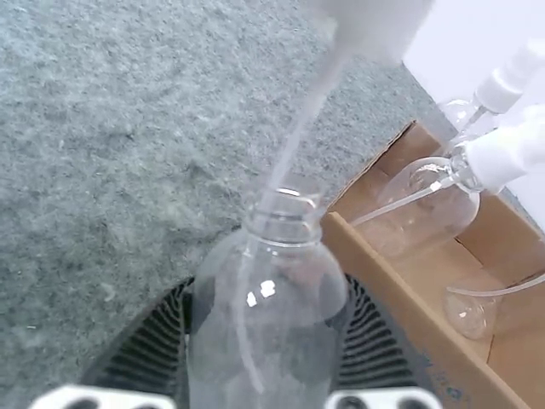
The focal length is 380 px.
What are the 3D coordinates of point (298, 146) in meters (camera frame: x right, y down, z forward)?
(0.013, -0.043, 0.278)

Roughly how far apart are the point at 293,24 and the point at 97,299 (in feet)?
0.99

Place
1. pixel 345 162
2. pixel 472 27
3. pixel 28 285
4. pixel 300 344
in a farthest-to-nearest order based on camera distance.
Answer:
pixel 472 27 > pixel 345 162 > pixel 28 285 > pixel 300 344

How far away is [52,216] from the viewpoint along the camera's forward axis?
0.17 m

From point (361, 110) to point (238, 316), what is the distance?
10.87 inches

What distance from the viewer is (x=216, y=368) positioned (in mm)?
109

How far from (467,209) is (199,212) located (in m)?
0.14

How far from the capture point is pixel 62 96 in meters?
0.21

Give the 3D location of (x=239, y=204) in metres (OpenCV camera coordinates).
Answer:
(-0.024, 0.000, 0.226)

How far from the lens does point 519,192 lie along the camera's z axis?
16.29 inches

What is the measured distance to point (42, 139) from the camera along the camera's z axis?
0.622ft

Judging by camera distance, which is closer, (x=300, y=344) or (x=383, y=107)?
(x=300, y=344)

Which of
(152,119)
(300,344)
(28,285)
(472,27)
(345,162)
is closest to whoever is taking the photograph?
(300,344)

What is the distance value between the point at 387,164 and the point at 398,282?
13.8 centimetres

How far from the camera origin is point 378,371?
8.9cm

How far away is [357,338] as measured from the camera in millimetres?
100

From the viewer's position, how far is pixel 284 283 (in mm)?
110

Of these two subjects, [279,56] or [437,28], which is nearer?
[279,56]

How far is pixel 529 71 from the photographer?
20.4cm

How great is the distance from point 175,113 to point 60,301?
0.416 ft

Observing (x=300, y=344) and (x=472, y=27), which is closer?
(x=300, y=344)

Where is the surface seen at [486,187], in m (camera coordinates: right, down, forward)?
(0.089, -0.007, 0.167)

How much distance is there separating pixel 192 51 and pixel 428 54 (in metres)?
0.29
